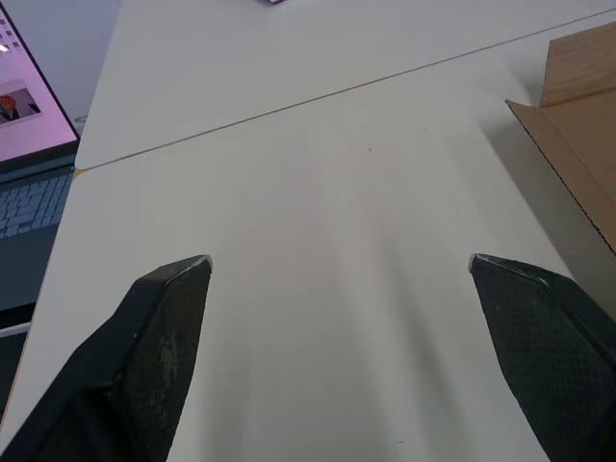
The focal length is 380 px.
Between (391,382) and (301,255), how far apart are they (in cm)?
7.4

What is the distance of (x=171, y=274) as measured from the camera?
3.04 inches

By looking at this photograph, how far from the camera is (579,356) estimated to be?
6.2 cm

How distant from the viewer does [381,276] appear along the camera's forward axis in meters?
0.18

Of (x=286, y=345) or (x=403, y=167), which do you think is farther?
(x=403, y=167)

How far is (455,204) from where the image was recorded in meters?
0.20

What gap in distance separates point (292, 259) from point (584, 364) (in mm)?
144

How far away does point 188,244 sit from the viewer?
213 millimetres

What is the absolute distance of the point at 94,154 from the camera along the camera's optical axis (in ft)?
0.95

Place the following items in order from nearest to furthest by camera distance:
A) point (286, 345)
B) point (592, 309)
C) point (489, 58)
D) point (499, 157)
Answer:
point (592, 309) < point (286, 345) < point (499, 157) < point (489, 58)

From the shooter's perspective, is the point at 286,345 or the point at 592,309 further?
the point at 286,345

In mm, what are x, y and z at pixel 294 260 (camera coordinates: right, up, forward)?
(-8, -14, 193)

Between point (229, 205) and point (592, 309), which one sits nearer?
point (592, 309)

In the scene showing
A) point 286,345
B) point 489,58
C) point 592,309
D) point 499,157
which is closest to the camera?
point 592,309

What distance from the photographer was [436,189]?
0.20 meters

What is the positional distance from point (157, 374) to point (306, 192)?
162 mm

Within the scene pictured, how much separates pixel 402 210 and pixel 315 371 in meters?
0.09

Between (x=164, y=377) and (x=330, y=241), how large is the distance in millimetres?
135

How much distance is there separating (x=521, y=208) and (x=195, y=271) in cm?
16.6

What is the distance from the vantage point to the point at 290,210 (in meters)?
0.21

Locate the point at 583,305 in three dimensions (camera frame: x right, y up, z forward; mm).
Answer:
(48, -13, 66)

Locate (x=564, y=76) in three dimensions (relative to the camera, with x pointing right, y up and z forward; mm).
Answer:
(143, 88, 212)

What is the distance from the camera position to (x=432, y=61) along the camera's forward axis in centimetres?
27.3
